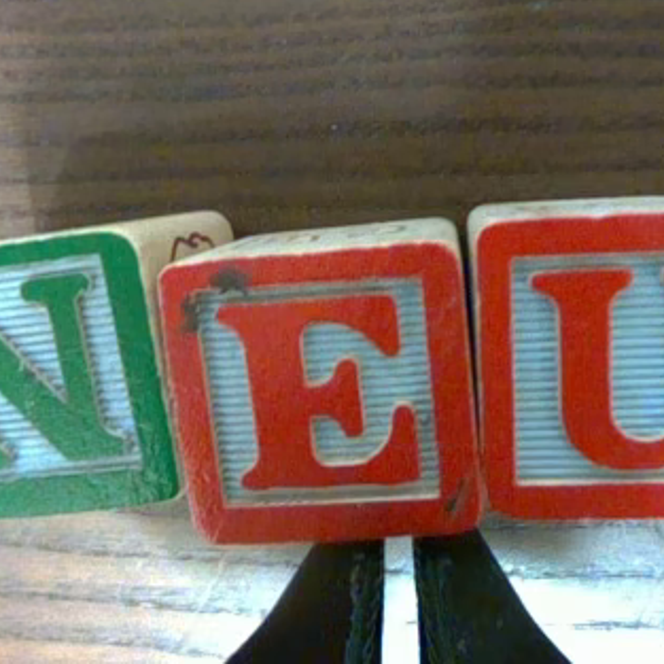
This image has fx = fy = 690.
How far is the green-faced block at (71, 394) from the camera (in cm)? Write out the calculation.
Actual size ~ 2.9 cm
Endpoints: (49, 233), (88, 508)
Apparent size = sqrt((88 - 49)**2 + (508 - 233)**2) = 278 px
Depth = focal length * actual size / apparent size = 690 * 2.9 / 278 = 7.2 cm
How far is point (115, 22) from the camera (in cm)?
9.4
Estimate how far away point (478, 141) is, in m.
0.093
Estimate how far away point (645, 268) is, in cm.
6.4
